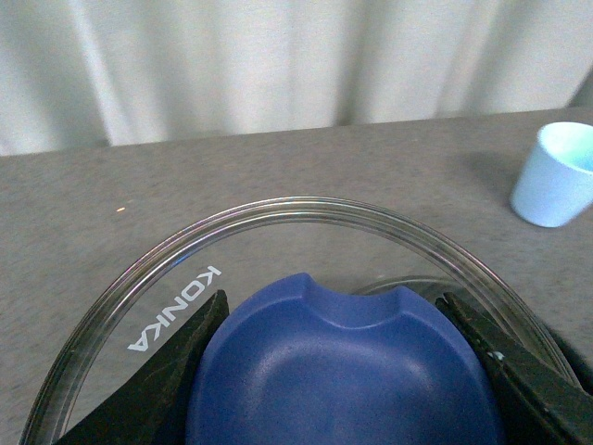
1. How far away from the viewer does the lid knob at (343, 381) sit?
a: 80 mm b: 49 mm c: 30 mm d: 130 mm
a
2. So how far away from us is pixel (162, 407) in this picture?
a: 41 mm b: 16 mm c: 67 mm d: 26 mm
c
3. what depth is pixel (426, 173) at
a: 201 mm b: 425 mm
b
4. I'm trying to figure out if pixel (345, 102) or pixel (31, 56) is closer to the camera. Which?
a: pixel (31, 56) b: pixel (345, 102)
a
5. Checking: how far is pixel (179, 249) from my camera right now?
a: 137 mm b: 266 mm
a
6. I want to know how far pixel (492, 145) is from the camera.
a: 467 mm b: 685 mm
a
